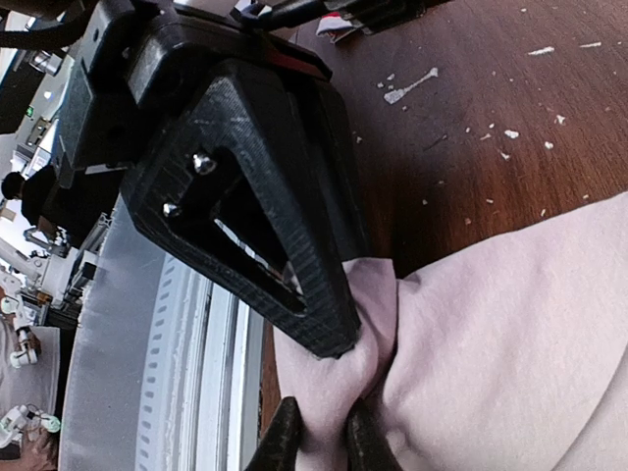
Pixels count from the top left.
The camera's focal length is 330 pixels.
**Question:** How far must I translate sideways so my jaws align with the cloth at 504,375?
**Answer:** 4.7 cm right.

